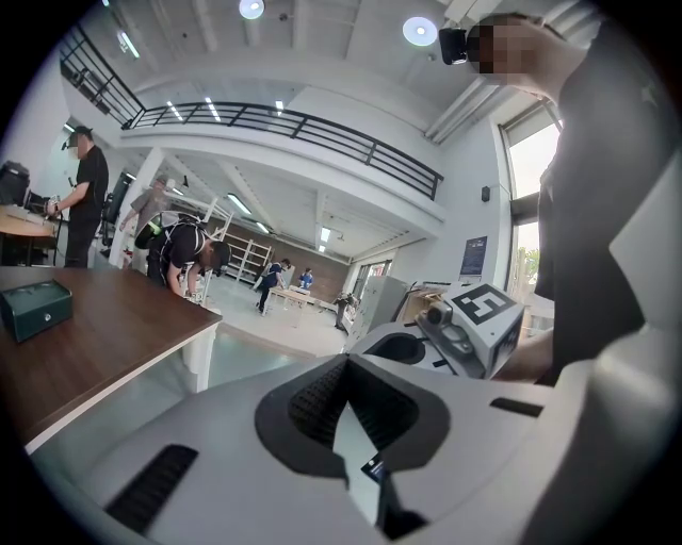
What's the distance between the point at (350, 237) and the point at (392, 181)?
A: 0.58 m
B: 1.20 m
C: 2.49 m
C

What's the distance between the point at (384, 240) and the point at (277, 312)?
A: 3.49 m
B: 1.94 m
C: 11.24 m
D: 6.26 m
A

What's the distance between the point at (243, 225) and the point at (411, 171)?
A: 5.01 m
B: 7.07 m
A

Please report the distance between the lens and the point at (411, 171).
A: 5.07 m
B: 2.42 m
C: 10.63 m
B

